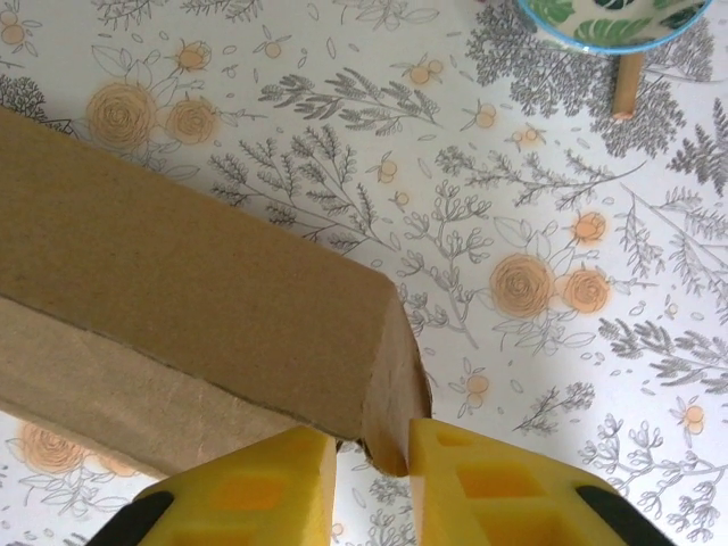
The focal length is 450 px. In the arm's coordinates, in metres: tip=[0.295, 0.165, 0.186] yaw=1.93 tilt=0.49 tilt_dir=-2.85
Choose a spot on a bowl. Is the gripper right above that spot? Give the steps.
Bowl: at (612, 27)
Going straight down, the gripper lands at: (359, 346)
Error right in the picture ≈ 0.151 m
Error up in the picture ≈ 0.185 m
Picture right, in the arm's axes = (cos(yaw), sin(yaw)) = (cos(1.93), sin(1.93)) = (-0.352, 0.936)
Picture up, in the arm's axes = (-sin(yaw), cos(yaw)) = (-0.936, -0.352)
Move = error right * picture right + error up * picture up = 0.151 * (-0.352, 0.936) + 0.185 * (-0.936, -0.352) = (-0.226, 0.076) m
New position = tip + move = (0.295, 0.165) + (-0.226, 0.076) = (0.069, 0.241) m
Length of the move = sqrt((-0.226)^2 + 0.076^2) = 0.238 m
Lined up (within 0.02 m)? 0.238 >= 0.02, so no
